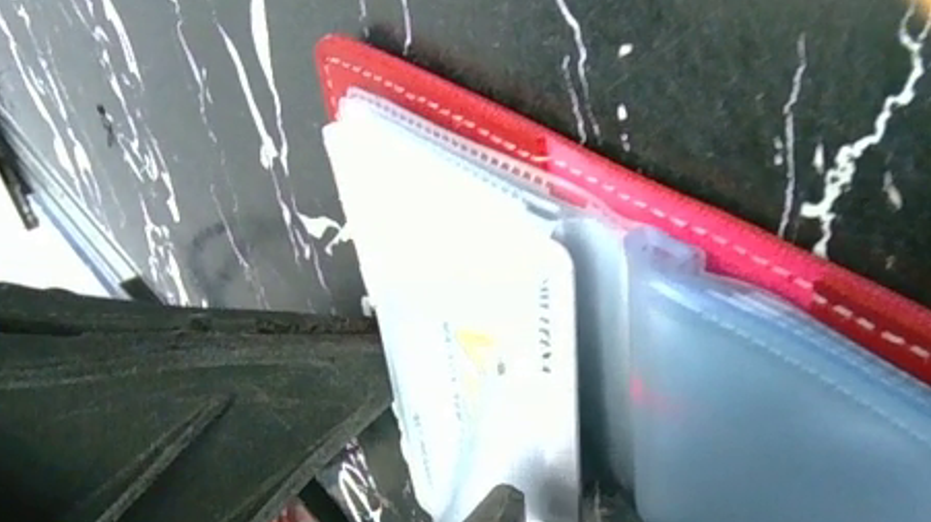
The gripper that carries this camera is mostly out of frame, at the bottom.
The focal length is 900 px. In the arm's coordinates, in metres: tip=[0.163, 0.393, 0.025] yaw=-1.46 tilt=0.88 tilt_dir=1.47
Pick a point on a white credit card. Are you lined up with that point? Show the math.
White credit card: pixel (465, 265)
Spot straight below the gripper: (555, 500)
Offset right in the image ≈ -0.019 m
Offset up in the image ≈ 0.037 m
Image right, in the arm's axes = (cos(yaw), sin(yaw)) = (cos(-1.46), sin(-1.46)) = (0.111, -0.994)
Image up, in the arm's axes = (-sin(yaw), cos(yaw)) = (0.994, 0.111)
Move = offset right × image right + offset up × image up = -0.019 × (0.111, -0.994) + 0.037 × (0.994, 0.111) = (0.035, 0.023) m
Target = tip + move = (0.163, 0.393) + (0.035, 0.023) = (0.198, 0.416) m
Length of the move = √(0.035² + 0.023²) = 0.042 m
Lined up (within 0.02 m)? 0.042 ≥ 0.02, so no
